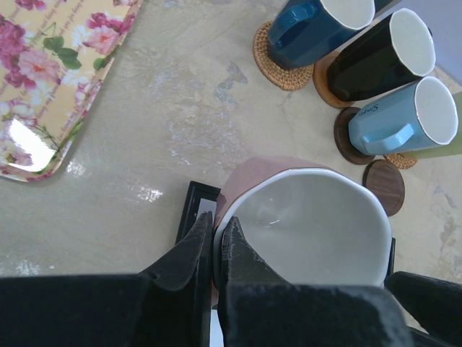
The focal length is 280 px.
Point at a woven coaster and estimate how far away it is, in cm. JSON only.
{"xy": [289, 79], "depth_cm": 38.4}
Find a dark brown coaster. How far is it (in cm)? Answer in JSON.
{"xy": [382, 178], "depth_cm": 43.7}
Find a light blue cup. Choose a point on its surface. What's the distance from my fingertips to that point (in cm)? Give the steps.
Where the fingertips would meet: pixel (220, 222), depth ≈ 14.8 cm
Light blue cup: pixel (413, 118), depth ≈ 31.4 cm
Ahead = object depth − fingertip depth = 31.4 − 14.8 = 16.6 cm
Right of the fingertips ≈ 20.9 cm
Down from the fingertips ≈ -8.8 cm
Total distance = √(ahead² + right² + down²) = √(16.6² + 20.9² + (-8.8)²) = 28.1 cm
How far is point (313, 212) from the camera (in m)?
0.17
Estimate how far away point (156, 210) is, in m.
0.29
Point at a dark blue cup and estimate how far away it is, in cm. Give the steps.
Pixel: (308, 28)
Opposite edges: (268, 34), (354, 34)
Size in pixels = 354 − 268 = 86 px
Real size ≈ 8.9 cm
Depth = focal length × real size / size in pixels = 280 × 8.9 / 86 = 29.0 cm
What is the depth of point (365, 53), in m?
0.34
